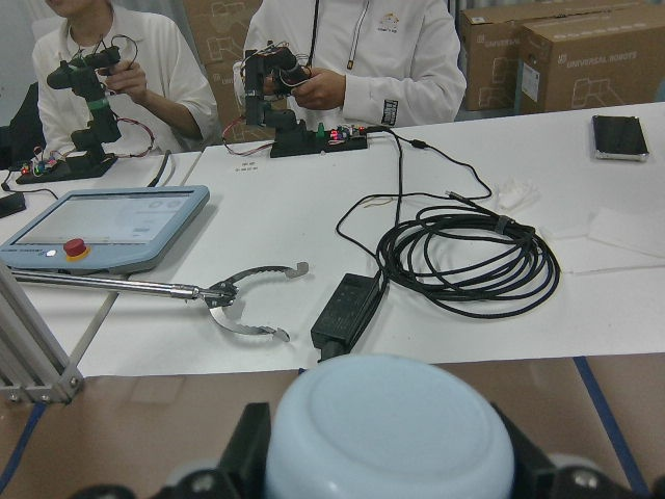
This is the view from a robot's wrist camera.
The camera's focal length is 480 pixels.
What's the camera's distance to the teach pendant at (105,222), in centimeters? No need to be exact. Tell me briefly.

79 centimetres.

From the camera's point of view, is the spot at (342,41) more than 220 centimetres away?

no

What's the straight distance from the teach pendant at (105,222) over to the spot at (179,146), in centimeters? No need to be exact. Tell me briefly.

My estimate is 56 centimetres.

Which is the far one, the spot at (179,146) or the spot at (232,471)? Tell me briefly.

My answer is the spot at (179,146).

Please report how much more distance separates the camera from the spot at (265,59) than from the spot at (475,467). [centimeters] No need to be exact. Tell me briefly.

83 centimetres behind.

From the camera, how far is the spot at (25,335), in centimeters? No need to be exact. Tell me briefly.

Estimated at 39 centimetres.

